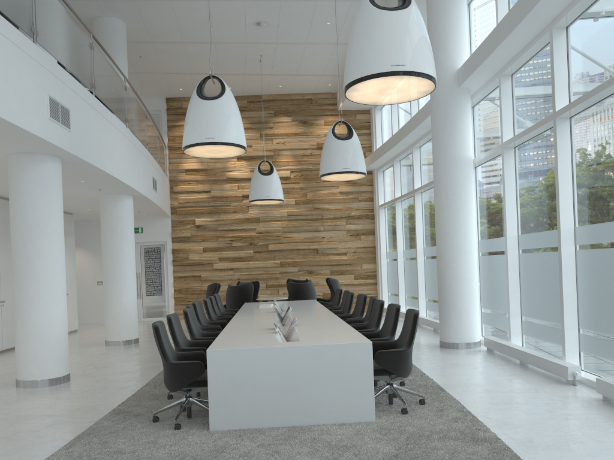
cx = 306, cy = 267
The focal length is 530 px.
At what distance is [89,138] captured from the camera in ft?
25.7

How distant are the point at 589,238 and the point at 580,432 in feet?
8.56

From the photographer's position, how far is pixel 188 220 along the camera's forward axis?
16.0m

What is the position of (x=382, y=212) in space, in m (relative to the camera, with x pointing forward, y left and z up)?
(15.85, -2.24, 1.63)

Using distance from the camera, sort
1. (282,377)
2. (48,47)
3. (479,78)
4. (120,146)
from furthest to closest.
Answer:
(120,146)
(479,78)
(48,47)
(282,377)

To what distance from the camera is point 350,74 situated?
4864mm

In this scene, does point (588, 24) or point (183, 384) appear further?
point (588, 24)

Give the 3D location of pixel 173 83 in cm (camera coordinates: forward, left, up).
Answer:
(1479, 371, 510)

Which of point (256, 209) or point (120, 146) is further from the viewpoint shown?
point (256, 209)

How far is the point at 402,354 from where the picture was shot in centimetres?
508

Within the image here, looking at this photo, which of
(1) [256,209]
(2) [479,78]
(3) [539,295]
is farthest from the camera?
(1) [256,209]

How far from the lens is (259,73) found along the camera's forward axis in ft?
46.9

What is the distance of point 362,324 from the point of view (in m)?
7.45

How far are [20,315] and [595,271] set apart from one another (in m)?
7.11

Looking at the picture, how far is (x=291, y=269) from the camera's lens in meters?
16.1

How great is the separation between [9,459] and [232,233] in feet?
39.6

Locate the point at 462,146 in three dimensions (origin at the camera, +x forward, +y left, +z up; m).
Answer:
(8.70, -2.55, 1.97)

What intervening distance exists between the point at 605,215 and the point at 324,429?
382 centimetres

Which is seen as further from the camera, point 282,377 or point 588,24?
point 588,24

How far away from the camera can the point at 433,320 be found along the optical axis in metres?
11.2

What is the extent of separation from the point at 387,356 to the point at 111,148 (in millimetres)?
6212

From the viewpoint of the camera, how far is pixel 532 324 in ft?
25.1

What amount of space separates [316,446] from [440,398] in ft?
6.13
